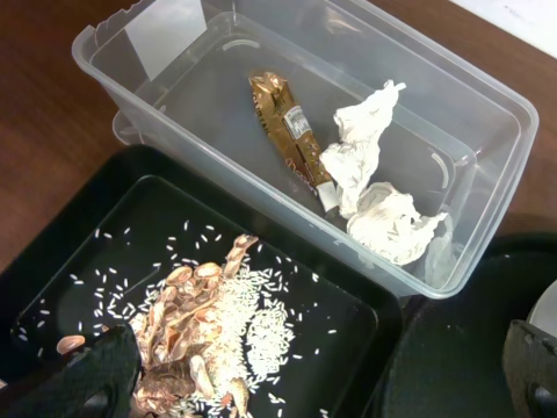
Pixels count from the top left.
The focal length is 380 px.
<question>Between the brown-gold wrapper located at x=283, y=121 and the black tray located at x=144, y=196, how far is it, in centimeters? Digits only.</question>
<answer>14.3</answer>
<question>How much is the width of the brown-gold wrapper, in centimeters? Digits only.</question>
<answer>3.6</answer>
